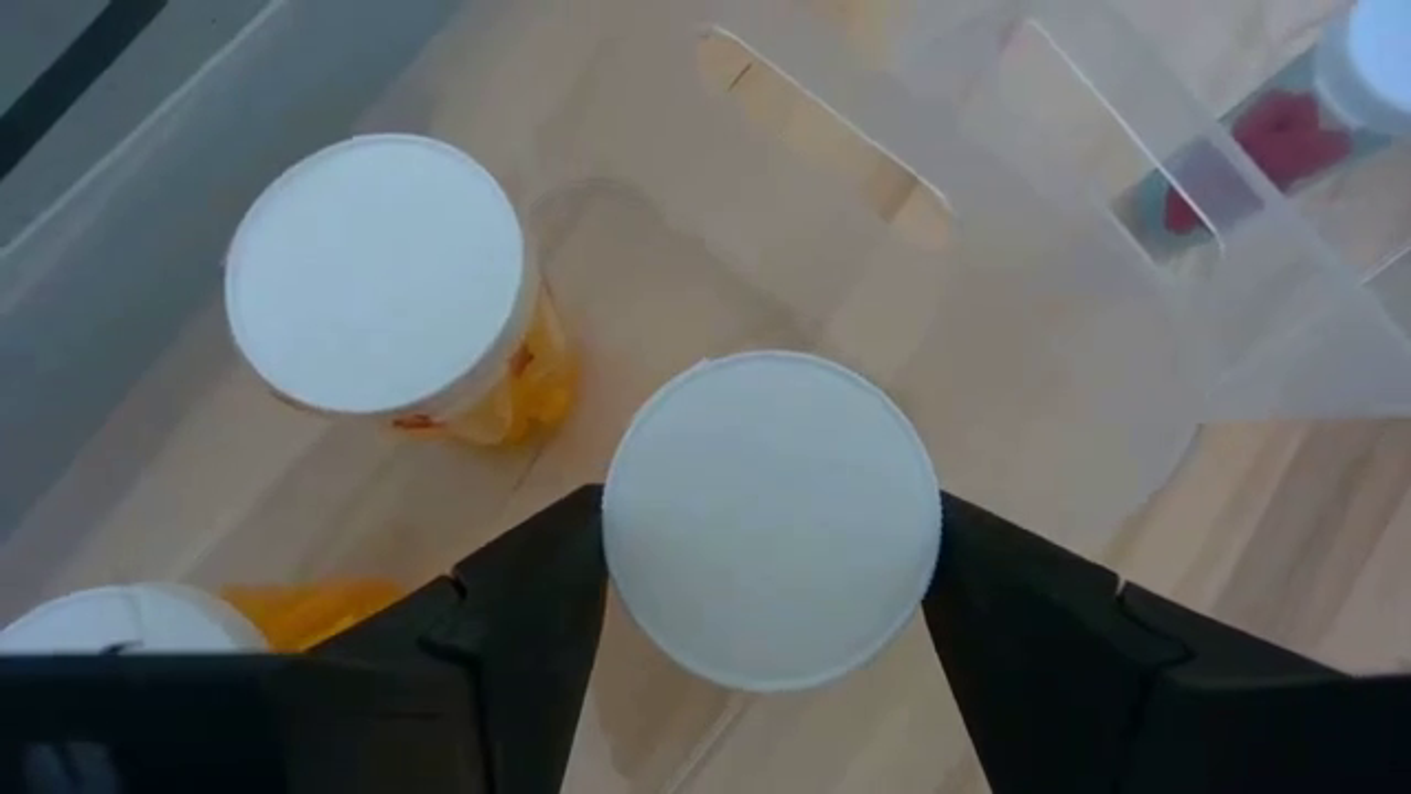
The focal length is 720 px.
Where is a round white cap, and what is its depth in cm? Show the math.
Pixel: (772, 497)
Opposite edges: (772, 351), (772, 689)
Size in the image = 689 - 351 = 338 px
True size ≈ 4.2 cm
Depth = focal length * true size / size in the image = 720 * 4.2 / 338 = 8.9 cm
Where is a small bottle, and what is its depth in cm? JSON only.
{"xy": [1326, 113], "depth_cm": 12.7}
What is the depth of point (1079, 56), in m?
0.191
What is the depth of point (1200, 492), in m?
0.170
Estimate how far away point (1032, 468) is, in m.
0.171
